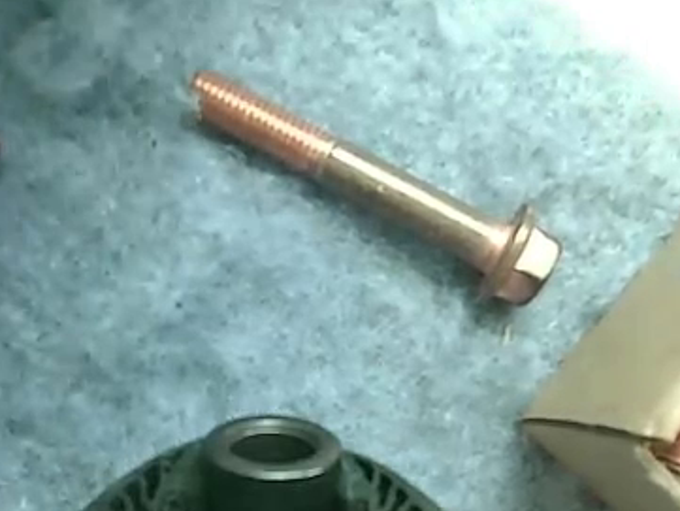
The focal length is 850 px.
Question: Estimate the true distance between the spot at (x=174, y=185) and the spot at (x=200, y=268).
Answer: Around 16 mm

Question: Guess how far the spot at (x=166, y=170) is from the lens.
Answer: Around 161 mm

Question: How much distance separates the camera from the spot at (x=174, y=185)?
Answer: Around 160 mm

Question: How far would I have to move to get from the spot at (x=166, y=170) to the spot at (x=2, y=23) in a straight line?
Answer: Around 41 mm

